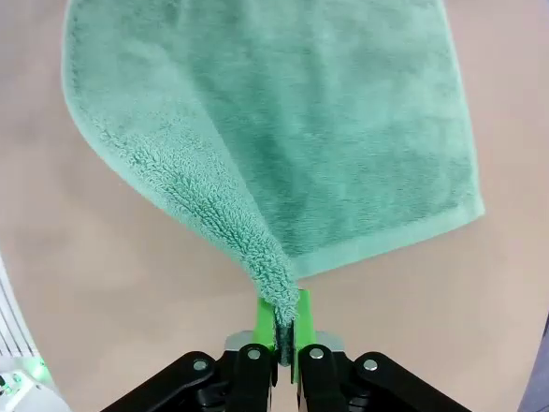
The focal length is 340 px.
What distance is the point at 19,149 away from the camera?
23.3 centimetres

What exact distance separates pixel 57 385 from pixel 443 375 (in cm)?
43.5

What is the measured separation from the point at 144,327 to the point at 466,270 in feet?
0.997

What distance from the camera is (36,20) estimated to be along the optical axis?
8.26 inches

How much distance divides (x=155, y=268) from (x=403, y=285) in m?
0.214

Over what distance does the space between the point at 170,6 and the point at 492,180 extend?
307 millimetres

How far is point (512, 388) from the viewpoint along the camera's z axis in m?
0.335

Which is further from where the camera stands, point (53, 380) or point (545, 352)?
point (545, 352)

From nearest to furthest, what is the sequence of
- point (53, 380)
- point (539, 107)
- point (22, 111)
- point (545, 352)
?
point (22, 111) → point (539, 107) → point (53, 380) → point (545, 352)

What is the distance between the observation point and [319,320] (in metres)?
0.283

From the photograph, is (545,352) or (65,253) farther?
(545,352)

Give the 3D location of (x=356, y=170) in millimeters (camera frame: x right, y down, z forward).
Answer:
(64, -27, 257)

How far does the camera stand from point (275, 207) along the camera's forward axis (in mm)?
257

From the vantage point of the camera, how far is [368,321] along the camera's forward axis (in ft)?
0.942

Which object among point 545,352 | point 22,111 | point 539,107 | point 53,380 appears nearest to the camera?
point 22,111

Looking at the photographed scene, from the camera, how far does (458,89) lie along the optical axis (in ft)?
0.813

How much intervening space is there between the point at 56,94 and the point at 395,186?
289mm

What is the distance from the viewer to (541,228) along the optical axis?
0.283 m

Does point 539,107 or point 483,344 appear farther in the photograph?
point 483,344

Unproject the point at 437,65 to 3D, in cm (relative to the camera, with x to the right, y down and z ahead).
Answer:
(13.4, -11.8, 24.3)

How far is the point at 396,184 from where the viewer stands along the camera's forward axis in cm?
26.1

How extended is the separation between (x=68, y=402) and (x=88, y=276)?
0.594 feet

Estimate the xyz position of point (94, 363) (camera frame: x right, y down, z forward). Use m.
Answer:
(-0.182, 0.156, 0.281)
